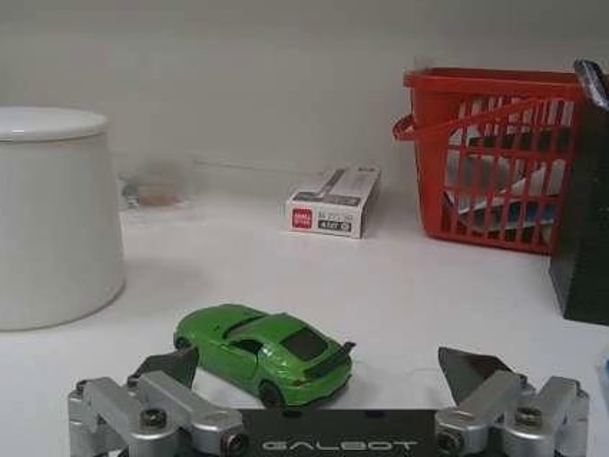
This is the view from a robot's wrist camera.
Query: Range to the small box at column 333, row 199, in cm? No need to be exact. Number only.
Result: 43
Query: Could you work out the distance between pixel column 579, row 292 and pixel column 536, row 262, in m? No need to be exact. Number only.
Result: 0.09
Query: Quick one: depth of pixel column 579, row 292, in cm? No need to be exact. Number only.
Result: 29
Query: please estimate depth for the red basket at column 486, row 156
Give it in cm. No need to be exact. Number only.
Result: 38
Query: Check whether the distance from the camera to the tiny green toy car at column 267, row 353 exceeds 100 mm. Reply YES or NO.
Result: YES
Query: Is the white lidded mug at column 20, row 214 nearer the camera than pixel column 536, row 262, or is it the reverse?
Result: white lidded mug at column 20, row 214
